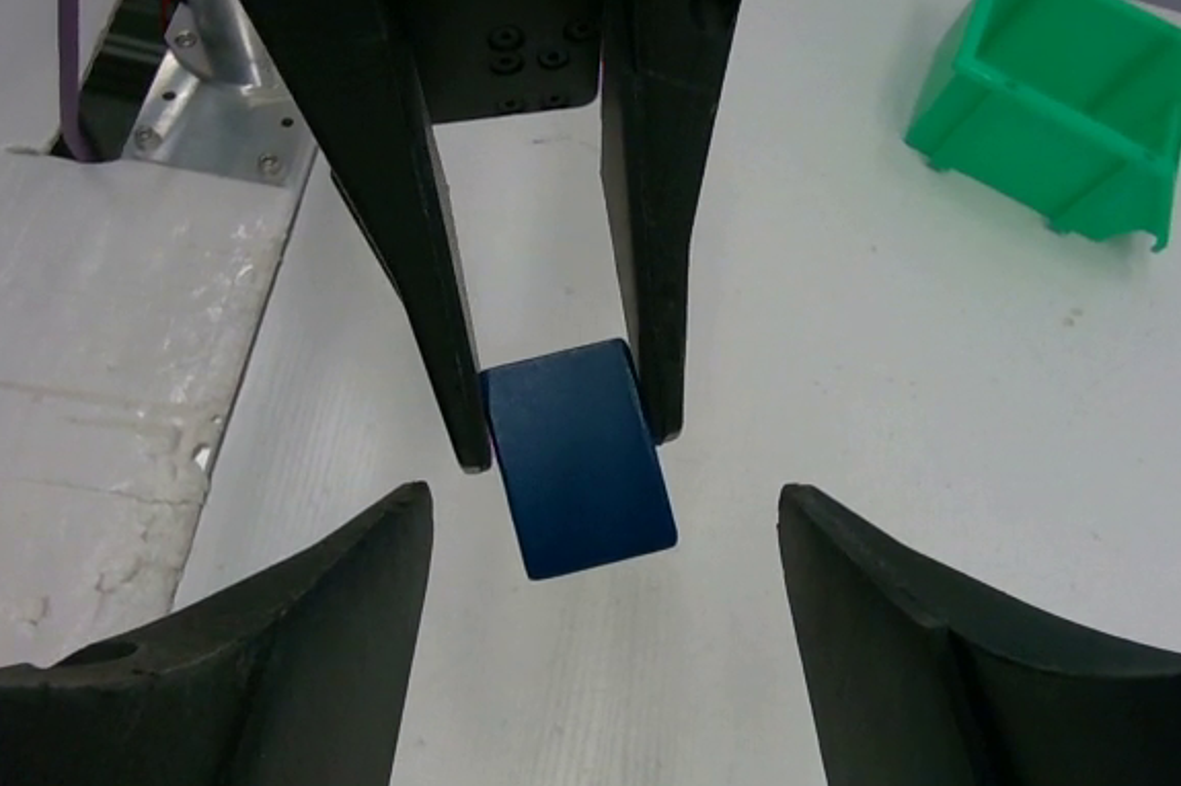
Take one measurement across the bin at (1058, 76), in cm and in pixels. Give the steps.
True size ≈ 14.0 cm
Edge pixels: (1024, 205), (1128, 0)
Size in the image = √((1128 − 1024)² + (205 − 0)²) = 230 px
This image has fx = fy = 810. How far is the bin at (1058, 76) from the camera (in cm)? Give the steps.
Distance from the camera = focal length × true size / size in the image = 810 × 14.0 / 230 = 49.3 cm
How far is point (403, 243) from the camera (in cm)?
13.1
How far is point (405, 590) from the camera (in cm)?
12.6
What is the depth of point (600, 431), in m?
0.155
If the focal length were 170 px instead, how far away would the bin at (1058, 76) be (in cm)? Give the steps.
Distance from the camera = focal length × true size / size in the image = 170 × 14.0 / 230 = 10.3 cm
